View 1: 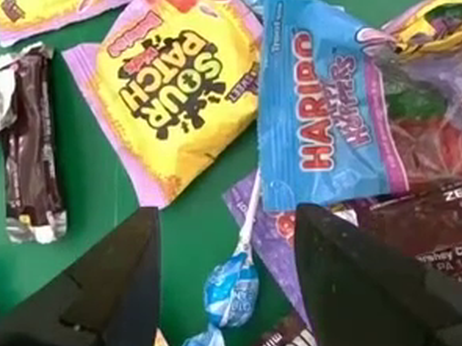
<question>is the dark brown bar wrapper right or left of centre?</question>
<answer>left</answer>
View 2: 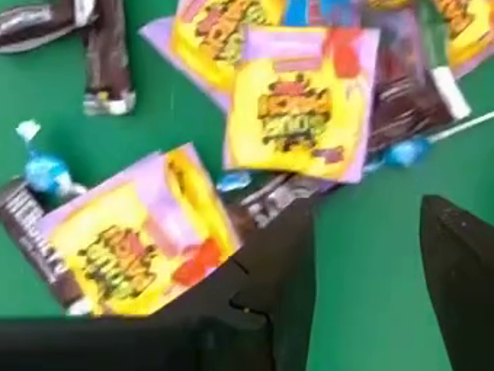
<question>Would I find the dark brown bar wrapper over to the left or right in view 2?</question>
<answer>left</answer>
